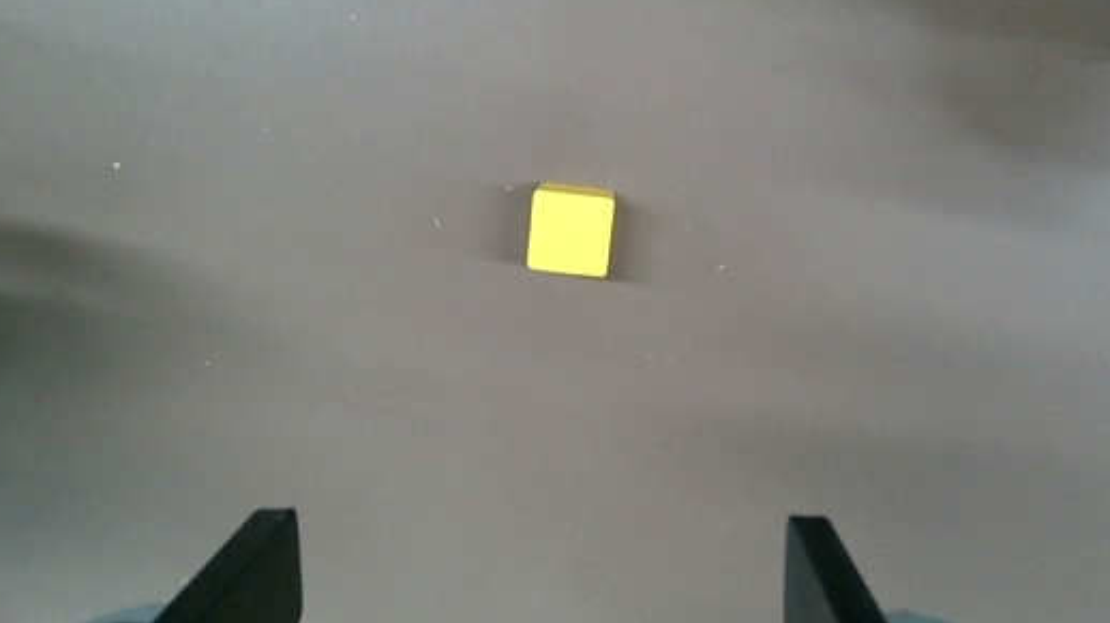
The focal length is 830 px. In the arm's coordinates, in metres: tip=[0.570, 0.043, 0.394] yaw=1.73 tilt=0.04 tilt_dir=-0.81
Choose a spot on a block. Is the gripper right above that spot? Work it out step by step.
Block: pixel (568, 230)
Going straight down, the gripper lands at: (599, 254)
Gap right in the image: about -0.019 m
Gap up in the image: about 0.015 m
Image right, in the arm's axes = (cos(yaw), sin(yaw)) = (cos(1.73), sin(1.73)) = (-0.159, 0.987)
Image up, in the arm's axes = (-sin(yaw), cos(yaw)) = (-0.987, -0.159)
Move = gap right * image right + gap up * image up = -0.019 * (-0.159, 0.987) + 0.015 * (-0.987, -0.159) = (-0.012, -0.021) m
New position = tip + move = (0.570, 0.043) + (-0.012, -0.021) = (0.558, 0.022) m
Length of the move = sqrt((-0.012)^2 + (-0.021)^2) = 0.024 m
Lined up (within 0.02 m)? 0.024 >= 0.02, so no
